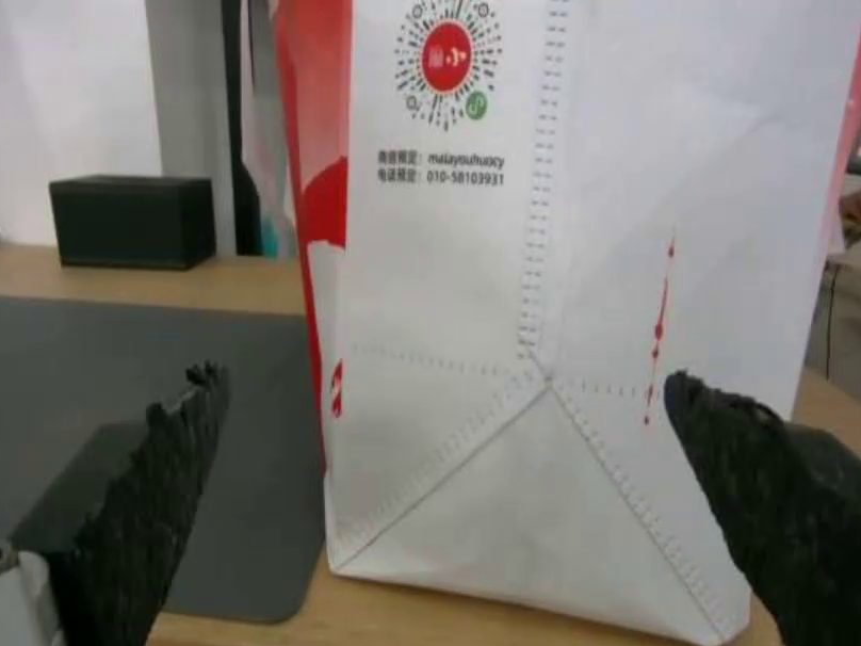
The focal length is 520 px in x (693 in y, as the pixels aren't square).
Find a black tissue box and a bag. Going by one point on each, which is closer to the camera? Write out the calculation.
Black tissue box: pixel (147, 222), depth ≈ 76.4 cm
Bag: pixel (588, 188), depth ≈ 20.5 cm
Comparison: 20.5 < 76.4
Closer: bag
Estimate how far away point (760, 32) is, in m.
0.18
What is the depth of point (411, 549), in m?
0.26
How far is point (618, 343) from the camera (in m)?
0.21
